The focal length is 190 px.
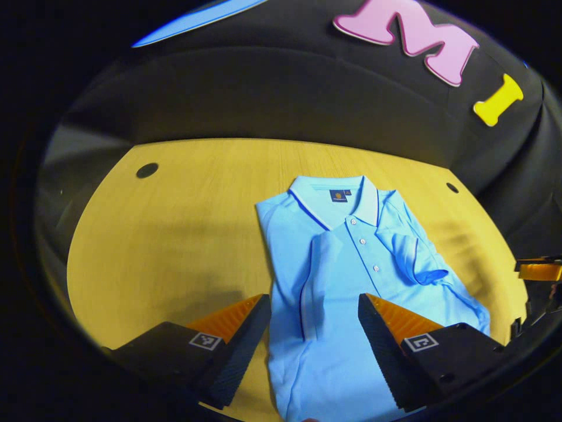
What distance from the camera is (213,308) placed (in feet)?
0.56

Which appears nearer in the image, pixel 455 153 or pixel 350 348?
pixel 350 348

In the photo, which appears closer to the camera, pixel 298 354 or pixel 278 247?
pixel 298 354

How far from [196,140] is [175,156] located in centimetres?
7.5

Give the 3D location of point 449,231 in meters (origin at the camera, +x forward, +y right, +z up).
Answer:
(0.272, 0.350, -0.048)

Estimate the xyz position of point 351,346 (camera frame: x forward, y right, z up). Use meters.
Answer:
(0.139, 0.065, -0.165)

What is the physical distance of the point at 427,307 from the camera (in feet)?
0.54

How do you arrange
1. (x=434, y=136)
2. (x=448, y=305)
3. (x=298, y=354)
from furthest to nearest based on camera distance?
(x=434, y=136) > (x=448, y=305) > (x=298, y=354)

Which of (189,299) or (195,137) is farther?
(195,137)

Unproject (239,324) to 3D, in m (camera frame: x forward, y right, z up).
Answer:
(0.090, -0.029, -0.075)

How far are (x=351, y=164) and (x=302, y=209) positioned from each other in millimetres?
205

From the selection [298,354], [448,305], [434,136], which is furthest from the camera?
[434,136]

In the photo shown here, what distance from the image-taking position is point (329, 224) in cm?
26.0

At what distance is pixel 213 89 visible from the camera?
0.857 feet

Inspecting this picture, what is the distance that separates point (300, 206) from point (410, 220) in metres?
0.19

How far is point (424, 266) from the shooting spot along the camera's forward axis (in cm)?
19.6

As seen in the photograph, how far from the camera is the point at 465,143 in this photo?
33.4 centimetres

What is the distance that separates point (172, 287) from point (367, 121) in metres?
0.49

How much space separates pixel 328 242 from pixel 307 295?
7.7cm

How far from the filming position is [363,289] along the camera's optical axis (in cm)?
19.2

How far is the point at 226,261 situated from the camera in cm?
21.0

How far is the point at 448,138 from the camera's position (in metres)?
0.34

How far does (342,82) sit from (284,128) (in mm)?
171
